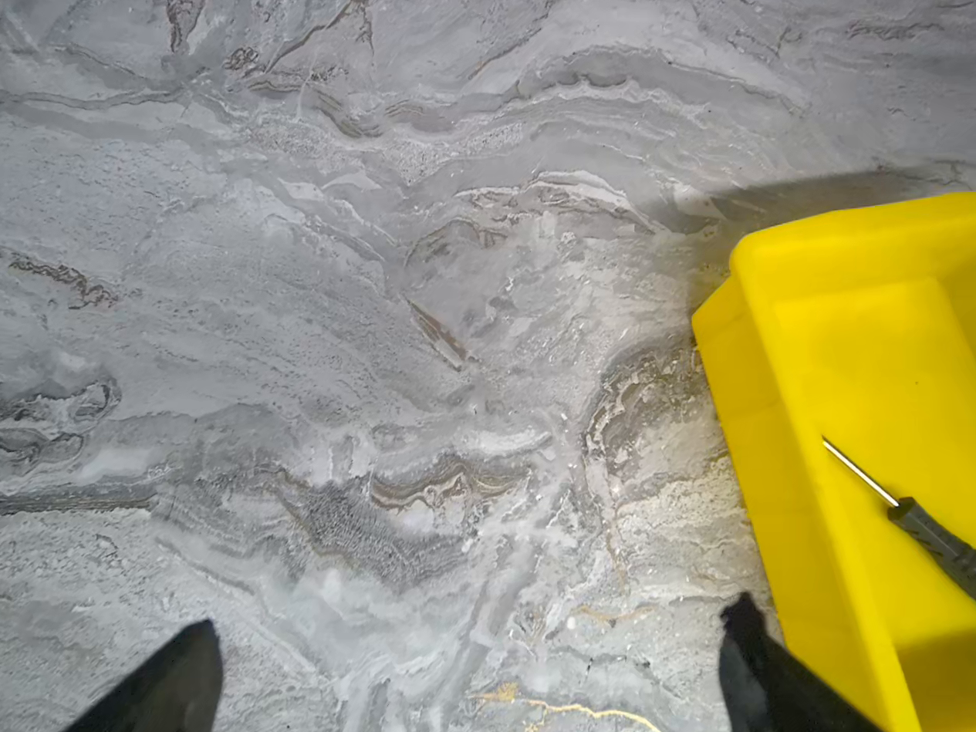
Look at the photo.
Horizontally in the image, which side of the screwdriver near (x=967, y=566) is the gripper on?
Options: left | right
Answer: left
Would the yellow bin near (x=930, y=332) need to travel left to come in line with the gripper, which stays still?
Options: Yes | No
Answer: Yes
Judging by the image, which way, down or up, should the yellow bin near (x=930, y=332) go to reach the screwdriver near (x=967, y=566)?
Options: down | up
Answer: down
